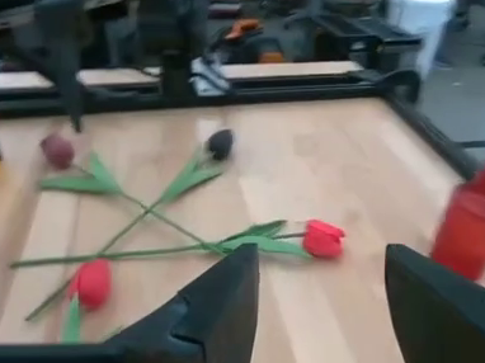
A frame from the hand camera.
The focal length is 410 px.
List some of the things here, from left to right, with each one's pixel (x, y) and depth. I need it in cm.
1. red tulip: [92, 284], 34.9 cm
2. red tulip: [321, 239], 41.9 cm

